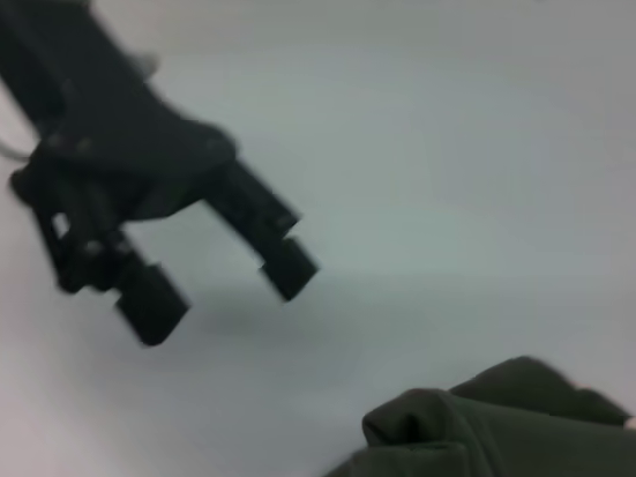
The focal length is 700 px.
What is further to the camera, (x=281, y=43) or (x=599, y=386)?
(x=281, y=43)

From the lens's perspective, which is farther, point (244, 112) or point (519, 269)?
point (244, 112)

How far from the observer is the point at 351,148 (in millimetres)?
504

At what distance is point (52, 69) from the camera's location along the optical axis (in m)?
0.294

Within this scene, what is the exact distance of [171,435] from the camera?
314mm

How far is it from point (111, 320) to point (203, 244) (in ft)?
0.241

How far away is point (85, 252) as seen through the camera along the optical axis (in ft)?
0.897

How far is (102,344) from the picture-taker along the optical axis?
347 mm

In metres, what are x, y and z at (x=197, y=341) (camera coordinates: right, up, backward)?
(-0.061, -0.052, -0.355)

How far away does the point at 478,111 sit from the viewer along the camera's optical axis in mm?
561

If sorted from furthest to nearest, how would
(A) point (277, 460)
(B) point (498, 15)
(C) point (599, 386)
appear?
(B) point (498, 15), (C) point (599, 386), (A) point (277, 460)

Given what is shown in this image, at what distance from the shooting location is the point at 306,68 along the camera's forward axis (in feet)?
1.902

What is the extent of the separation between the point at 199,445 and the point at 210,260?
0.118 meters

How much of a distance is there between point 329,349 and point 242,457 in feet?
0.244

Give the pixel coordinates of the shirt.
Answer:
[500,459]

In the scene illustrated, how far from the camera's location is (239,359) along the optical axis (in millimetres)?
349

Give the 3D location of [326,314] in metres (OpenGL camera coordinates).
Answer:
(0.004, -0.041, -0.376)

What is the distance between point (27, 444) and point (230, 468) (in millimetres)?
87
